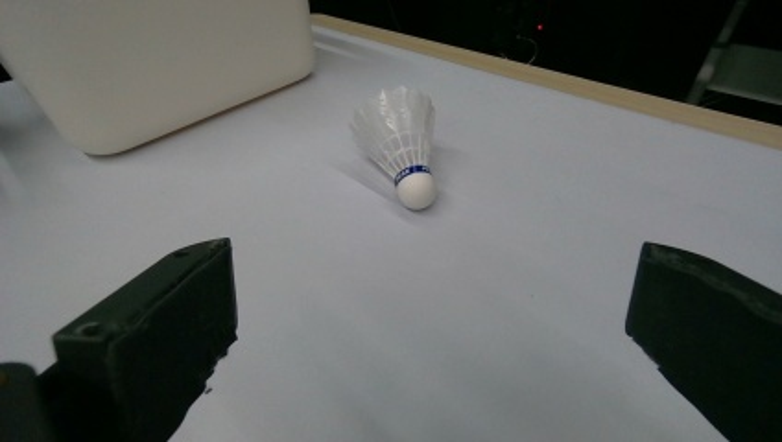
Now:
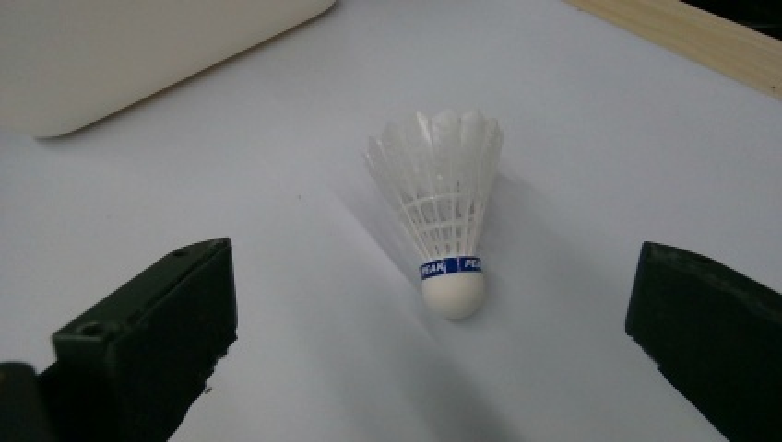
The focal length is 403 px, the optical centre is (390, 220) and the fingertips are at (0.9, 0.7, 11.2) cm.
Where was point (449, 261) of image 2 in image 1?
[411, 168]
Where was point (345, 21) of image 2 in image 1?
[319, 83]
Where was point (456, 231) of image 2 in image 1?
[414, 152]
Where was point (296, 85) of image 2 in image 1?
[290, 117]
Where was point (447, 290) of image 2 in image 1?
[410, 185]
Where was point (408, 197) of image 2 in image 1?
[382, 138]
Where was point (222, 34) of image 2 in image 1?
[238, 84]
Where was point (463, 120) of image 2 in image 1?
[410, 93]
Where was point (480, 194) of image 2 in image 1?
[424, 136]
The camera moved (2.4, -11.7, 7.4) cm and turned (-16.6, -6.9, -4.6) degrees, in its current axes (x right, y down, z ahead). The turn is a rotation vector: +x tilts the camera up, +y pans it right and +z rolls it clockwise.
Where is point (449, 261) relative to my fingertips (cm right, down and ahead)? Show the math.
In image 1: (411, 168)
Lens distortion: small
Corrected for the turn = (411, 168) rotated by (16.6, 6.9, 4.6) degrees = (474, 43)
Disparity in y = 43 − 261 = -218 px
Pixels from centre = 43 − 220 = -177 px
Depth = (focal length × move down − pixels from centre × move ahead) / disparity = (403 × (-11.7) − (-177) × 7.4) / (-218) = (-4715.1 − (-1309.8)) / (-218) = -3405.3 / (-218) = 15.6 cm
Right of the camera = (x − centre x) × depth / focal length = (449 − 390) × 15.6 / 403 = 2.3 cm
Down from the camera = (y − centre y) × depth / focal length = (261 − 220) × 15.6 / 403 = 1.6 cm
Offset = (right, down, depth) − fingertips = (2.3, 1.6, 15.6) − (0.9, 0.7, 11.2) = (1.4, 0.9, 4.4) cm
Between the fingers? no
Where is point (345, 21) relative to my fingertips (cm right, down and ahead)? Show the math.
In image 1: (319, 83)
Lens distortion: small
Corrected for the turn = (319, 83) rotated by (16.6, 6.9, 4.6) degrees = (379, -67)
Disparity in y = -67 − 21 = -88 px
Pixels from centre = -67 − 220 = -287 px
Depth = (focal length × move down − pixels from centre × move ahead) / disparity = (403 × (-11.7) − (-287) × 7.4) / (-88) = (-4715.1 − (-2123.8)) / (-88) = -2591.3 / (-88) = 29.4 cm
Right of the camera ≈ -3.3 cm
Down from the camera ≈ -14.7 cm
Offset = (right, down, depth) − fingertips = (-3.3, -14.7, 29.4) − (0.9, 0.7, 11.2) = (-4.2, -15.4, 18.2) cm
Between the fingers? no
